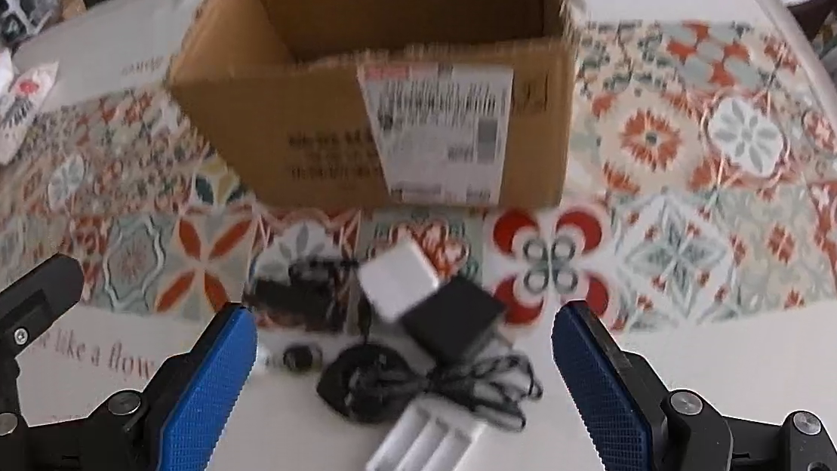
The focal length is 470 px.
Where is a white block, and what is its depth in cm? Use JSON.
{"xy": [398, 282], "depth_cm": 28.9}
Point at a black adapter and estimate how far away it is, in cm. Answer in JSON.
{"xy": [452, 316], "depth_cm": 26.8}
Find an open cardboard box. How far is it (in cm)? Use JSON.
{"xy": [398, 120], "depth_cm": 24.3}
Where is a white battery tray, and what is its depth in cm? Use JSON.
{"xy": [424, 456], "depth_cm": 24.8}
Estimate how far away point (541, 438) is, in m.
0.244
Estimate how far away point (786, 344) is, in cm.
22.3
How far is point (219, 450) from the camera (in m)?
0.279
